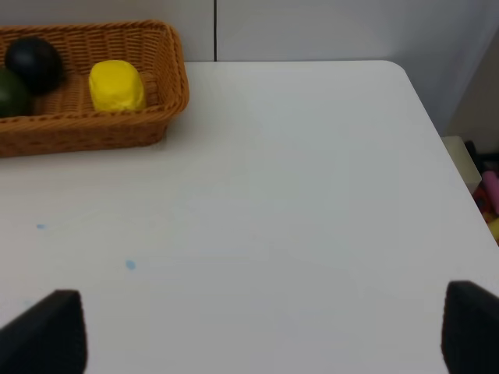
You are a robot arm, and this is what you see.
1. From fingertips to the tan basket seen at <65, 124>, what's the distance in inches? Tell me briefly.
16.0 inches.
